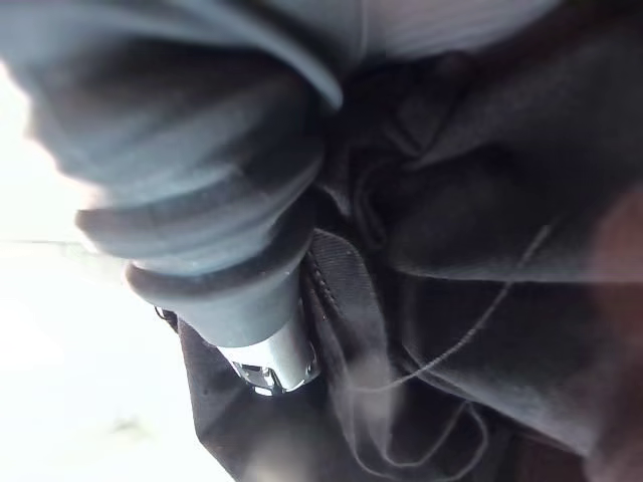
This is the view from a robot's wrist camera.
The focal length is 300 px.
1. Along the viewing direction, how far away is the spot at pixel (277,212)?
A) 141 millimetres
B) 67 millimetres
B
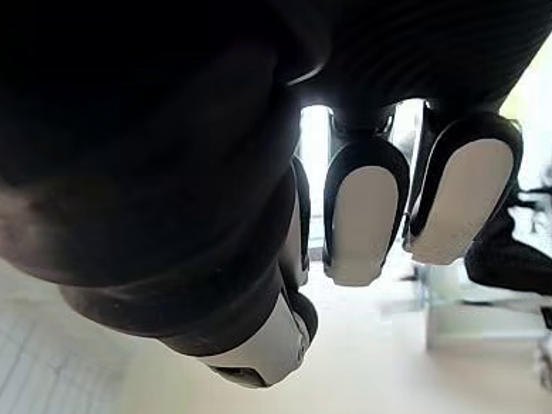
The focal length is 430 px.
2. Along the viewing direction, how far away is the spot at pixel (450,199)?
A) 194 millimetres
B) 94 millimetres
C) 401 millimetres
B
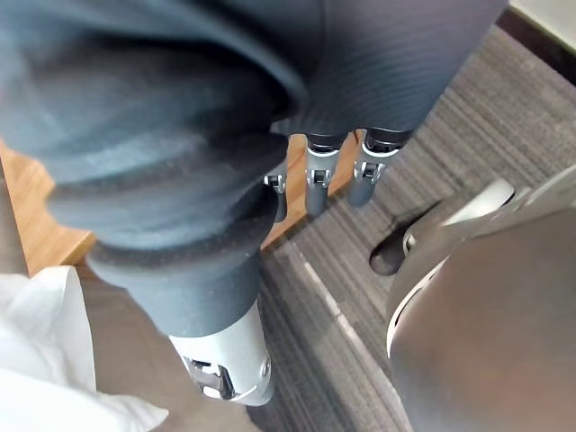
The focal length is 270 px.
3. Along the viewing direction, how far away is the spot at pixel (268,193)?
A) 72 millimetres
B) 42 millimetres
A
